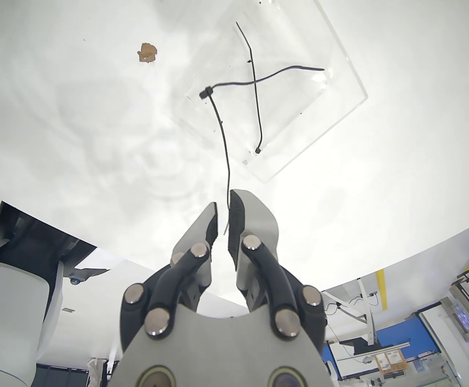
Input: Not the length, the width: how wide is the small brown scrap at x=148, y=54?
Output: Maybe 1.3 cm.
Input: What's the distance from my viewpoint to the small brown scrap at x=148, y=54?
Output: Around 12.1 cm.
